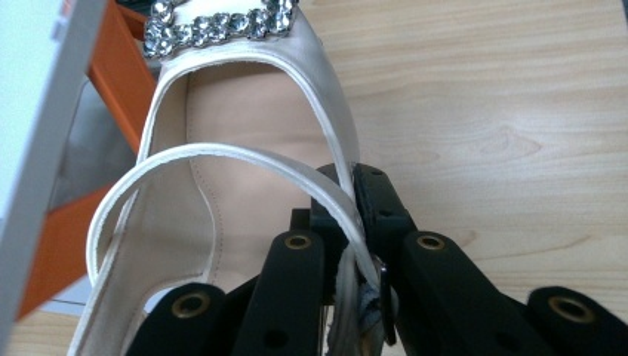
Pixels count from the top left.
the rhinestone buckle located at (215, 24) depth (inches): 4.2
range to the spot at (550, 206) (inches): 8.3
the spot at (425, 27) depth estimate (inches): 10.7
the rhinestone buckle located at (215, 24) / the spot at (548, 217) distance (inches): 9.0
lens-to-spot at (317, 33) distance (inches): 12.0
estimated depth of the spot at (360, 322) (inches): 3.0
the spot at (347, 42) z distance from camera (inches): 11.5
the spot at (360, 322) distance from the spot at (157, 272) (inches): 3.3
